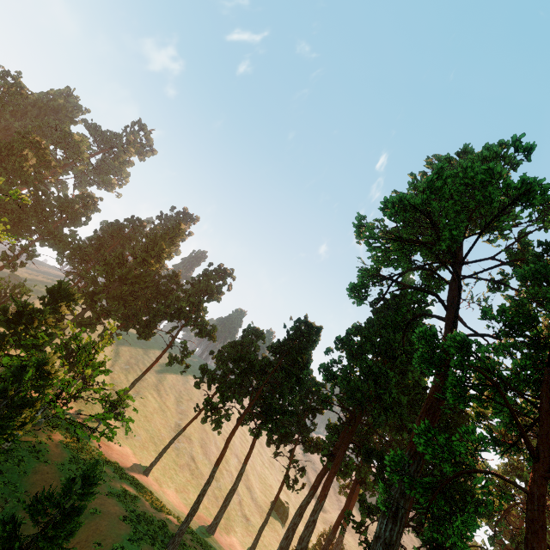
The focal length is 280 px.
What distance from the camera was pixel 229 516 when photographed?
134 ft

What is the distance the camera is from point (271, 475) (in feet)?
224

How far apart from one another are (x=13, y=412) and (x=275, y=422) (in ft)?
71.9

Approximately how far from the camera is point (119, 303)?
45.3 meters

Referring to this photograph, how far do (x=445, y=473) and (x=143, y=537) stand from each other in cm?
2439

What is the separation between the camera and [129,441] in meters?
39.8

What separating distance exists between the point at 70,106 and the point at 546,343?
106 meters

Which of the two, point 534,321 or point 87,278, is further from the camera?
point 87,278

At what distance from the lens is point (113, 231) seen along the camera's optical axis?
51094 mm

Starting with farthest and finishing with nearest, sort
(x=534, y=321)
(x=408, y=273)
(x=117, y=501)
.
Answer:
(x=408, y=273), (x=117, y=501), (x=534, y=321)

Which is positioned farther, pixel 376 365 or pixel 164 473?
pixel 164 473

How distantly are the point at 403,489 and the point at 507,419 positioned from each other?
6.90 metres

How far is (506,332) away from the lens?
59.1ft

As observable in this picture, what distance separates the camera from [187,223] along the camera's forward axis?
67688 millimetres

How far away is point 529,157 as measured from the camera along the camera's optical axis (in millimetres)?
18734

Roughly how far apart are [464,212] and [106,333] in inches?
1231

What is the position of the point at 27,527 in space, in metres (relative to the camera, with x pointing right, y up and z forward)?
(-15.72, -15.99, 17.44)

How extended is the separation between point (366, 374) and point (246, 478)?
138ft

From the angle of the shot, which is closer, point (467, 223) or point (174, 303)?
point (467, 223)

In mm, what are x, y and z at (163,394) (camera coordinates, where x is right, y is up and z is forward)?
(-25900, -27900, 64000)

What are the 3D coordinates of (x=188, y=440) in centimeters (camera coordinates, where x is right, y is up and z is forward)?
(-1605, -3074, 5109)

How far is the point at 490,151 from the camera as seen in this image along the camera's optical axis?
28156 mm

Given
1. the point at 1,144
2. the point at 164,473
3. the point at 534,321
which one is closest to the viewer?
the point at 534,321
